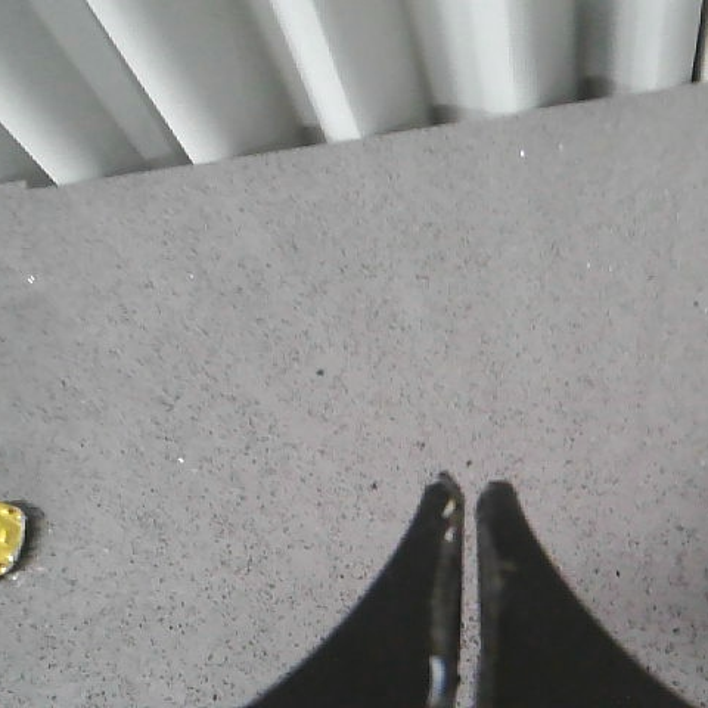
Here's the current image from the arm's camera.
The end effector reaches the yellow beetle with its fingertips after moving 10.9 inches left, 7.8 inches down and 10.9 inches forward.
